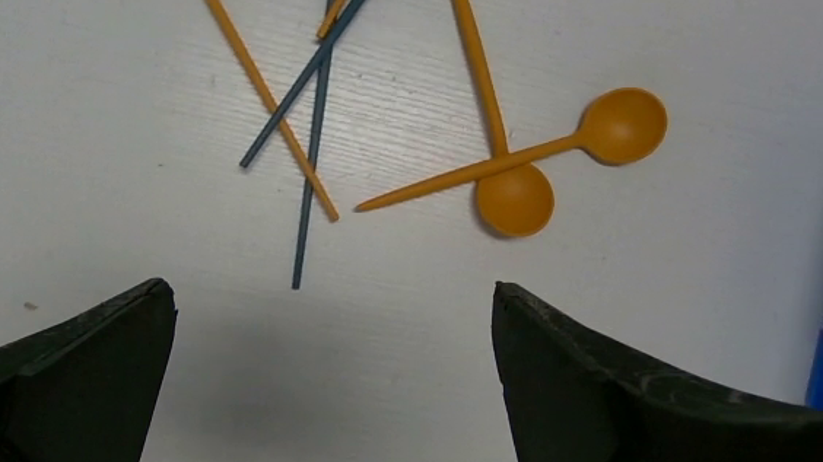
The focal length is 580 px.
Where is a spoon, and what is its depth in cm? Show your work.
Position in the image: (622, 128)
Edge pixels: (367, 211), (664, 112)
Apparent span = √((664 - 367)² + (211 - 112)²) = 313 px
Real span ≈ 17.2 cm
Depth = focal length × real span / apparent span = 580 × 17.2 / 313 = 31.9 cm
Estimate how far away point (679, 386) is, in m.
0.079
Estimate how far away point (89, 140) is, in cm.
30.0
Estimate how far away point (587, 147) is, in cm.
32.0
